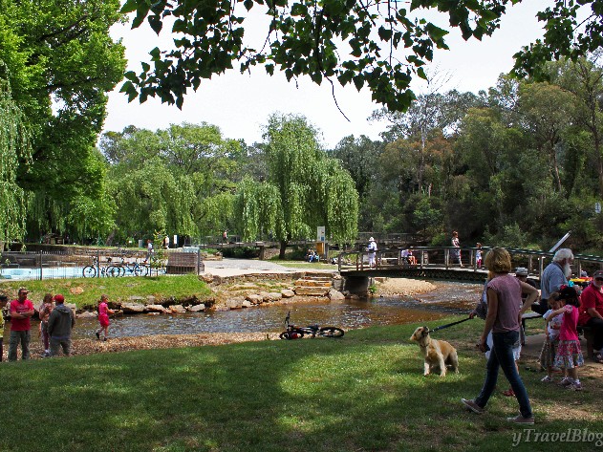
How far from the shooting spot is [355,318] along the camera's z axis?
2266 cm

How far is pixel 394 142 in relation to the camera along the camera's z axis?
60423mm

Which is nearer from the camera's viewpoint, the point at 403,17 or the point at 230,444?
the point at 230,444

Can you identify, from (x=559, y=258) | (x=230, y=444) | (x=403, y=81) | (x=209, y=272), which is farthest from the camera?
(x=209, y=272)

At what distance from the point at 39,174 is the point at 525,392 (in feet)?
77.1

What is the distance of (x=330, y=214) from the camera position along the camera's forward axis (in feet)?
134

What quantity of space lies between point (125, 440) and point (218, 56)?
416cm

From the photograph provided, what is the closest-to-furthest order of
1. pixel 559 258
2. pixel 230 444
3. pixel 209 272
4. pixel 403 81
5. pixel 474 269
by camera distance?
pixel 230 444
pixel 403 81
pixel 559 258
pixel 474 269
pixel 209 272

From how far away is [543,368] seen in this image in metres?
7.68

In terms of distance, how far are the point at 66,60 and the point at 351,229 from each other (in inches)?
935

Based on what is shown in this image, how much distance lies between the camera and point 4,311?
20387mm

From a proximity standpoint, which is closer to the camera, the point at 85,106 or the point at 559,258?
the point at 559,258

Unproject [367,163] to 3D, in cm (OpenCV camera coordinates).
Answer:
(816, -768, 6910)

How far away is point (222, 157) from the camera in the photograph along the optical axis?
54.2 metres

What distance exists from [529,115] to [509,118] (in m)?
5.22

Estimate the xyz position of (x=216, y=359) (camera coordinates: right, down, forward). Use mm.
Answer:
(-1316, 2071, 8671)

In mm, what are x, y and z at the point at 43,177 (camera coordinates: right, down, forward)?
(-11303, -2135, 24628)

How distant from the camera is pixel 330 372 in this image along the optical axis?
24.9 feet

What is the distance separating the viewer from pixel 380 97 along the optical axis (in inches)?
262

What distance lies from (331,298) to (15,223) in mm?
15465

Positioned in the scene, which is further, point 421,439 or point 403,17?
point 403,17

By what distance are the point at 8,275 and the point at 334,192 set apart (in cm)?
2318

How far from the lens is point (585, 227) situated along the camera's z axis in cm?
3856
